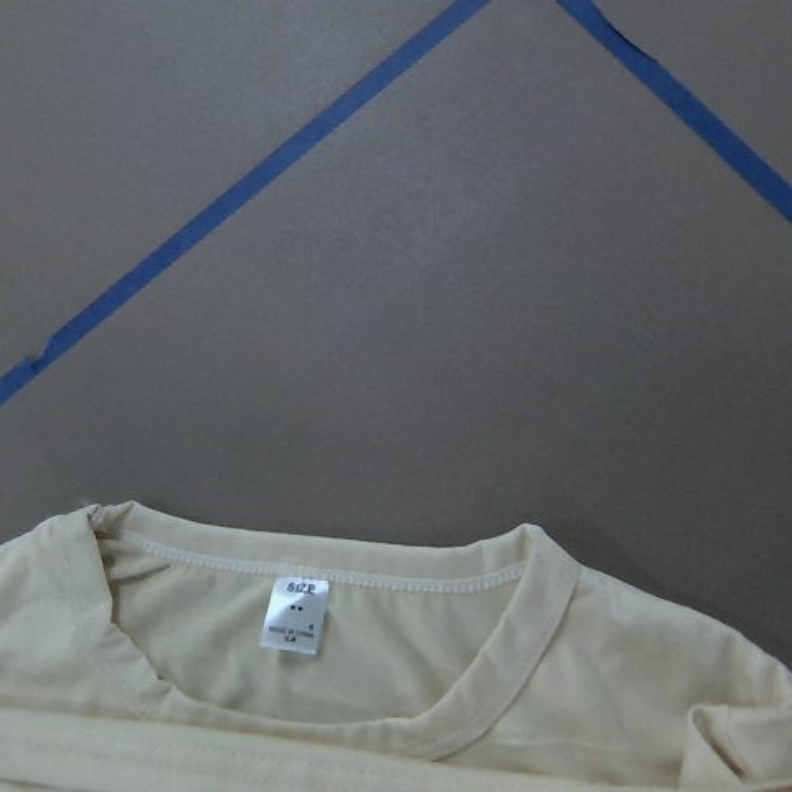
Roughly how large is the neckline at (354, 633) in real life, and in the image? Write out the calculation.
Real size ≈ 17.5 cm
Edge pixels: (75, 617), (546, 645)
Apparent size = √((546 - 75)² + (645 - 617)²) = 472 px
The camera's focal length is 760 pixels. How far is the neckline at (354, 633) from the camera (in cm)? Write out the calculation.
Depth = focal length · real size / apparent size = 760 · 17.5 / 472 = 28.2 cm
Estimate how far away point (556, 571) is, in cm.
25.8
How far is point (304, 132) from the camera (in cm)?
32.0
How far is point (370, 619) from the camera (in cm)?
27.4
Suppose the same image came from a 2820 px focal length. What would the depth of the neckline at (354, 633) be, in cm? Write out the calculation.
Depth = focal length · real size / apparent size = 2820 · 17.5 / 472 = 104.6 cm
